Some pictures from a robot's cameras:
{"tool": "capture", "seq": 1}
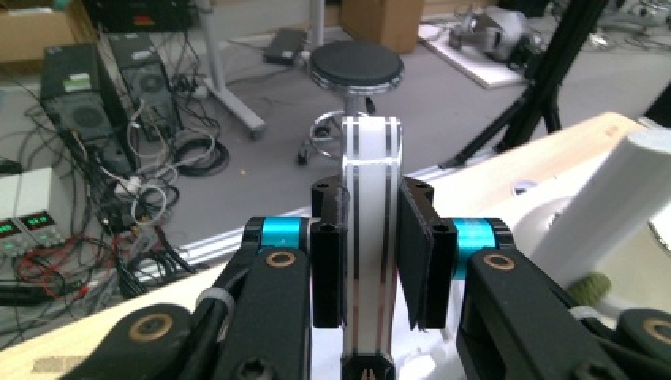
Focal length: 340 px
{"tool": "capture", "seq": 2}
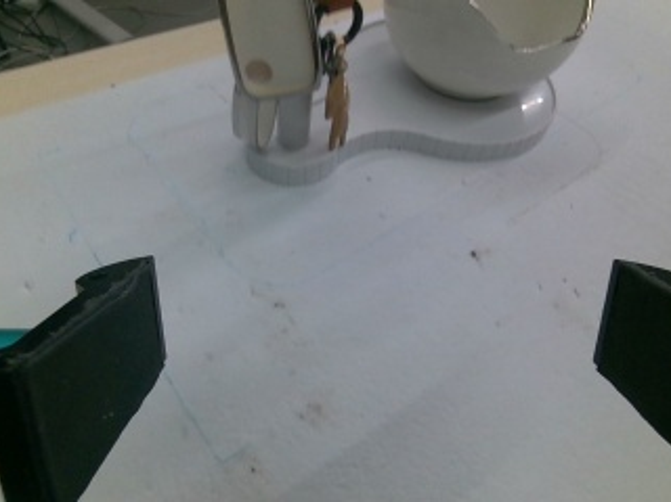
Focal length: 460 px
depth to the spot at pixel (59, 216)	0.25 m
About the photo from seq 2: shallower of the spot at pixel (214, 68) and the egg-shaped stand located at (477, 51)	the egg-shaped stand located at (477, 51)
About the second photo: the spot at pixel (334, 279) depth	0.24 m
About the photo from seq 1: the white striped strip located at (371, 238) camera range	0.09 m
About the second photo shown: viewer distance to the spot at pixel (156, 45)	0.39 m
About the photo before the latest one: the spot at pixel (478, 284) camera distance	0.07 m
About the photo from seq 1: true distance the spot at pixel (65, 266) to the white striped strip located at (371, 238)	1.27 m
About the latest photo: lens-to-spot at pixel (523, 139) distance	0.31 m
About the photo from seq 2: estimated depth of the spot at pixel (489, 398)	0.21 m
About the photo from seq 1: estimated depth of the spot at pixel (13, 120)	1.53 m
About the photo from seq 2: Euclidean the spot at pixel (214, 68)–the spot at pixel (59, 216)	0.17 m
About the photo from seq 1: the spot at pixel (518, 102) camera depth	1.33 m
